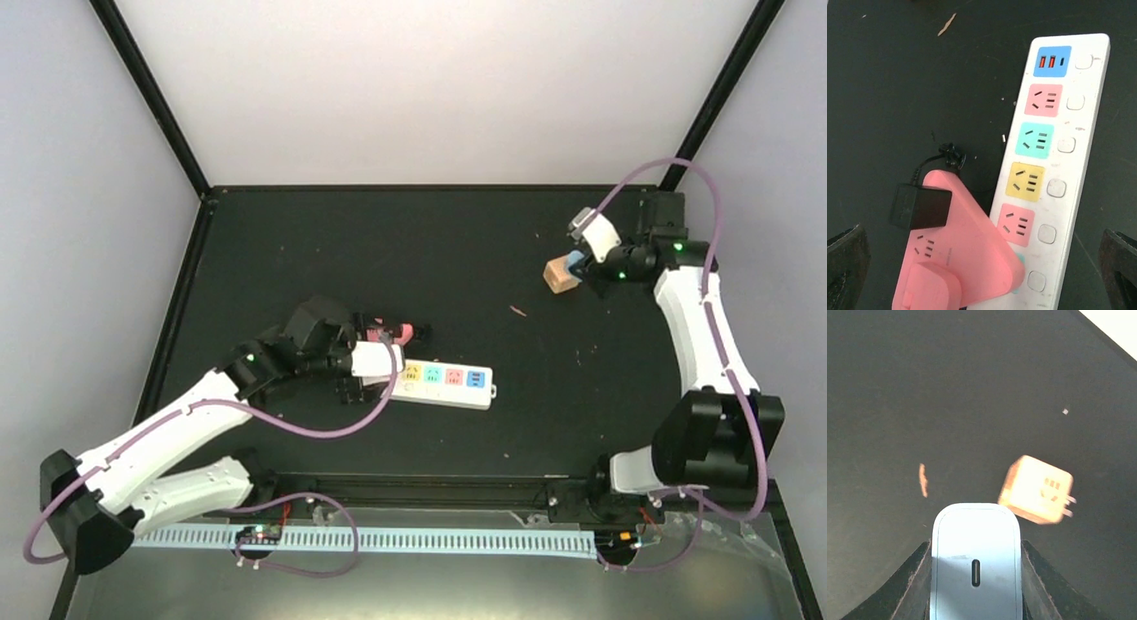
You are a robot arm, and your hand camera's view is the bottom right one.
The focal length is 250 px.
Does the camera see the pale blue plug located at <976, 559> from a shorter distance than the tan cube charger located at <1036, 489>? Yes or no? yes
Please tell me whether the point at <864, 594> or the point at <997, 604> is farther from the camera. the point at <864, 594>
In the actual world, the point at <899, 417> is how far from the pale blue plug located at <976, 559>? 273 millimeters
Determine whether the point at <910, 524> is positioned at a distance of less than 410 millimeters from the camera. Yes or no? yes
Tell me how far into the scene the point at <899, 417> sits, measured from the camera. 316 millimeters
Distance of the point at <850, 352> from the lens? 327 millimeters
Could you check if the point at <946, 450> is closer to the camera than 700 millimeters? Yes or no? yes
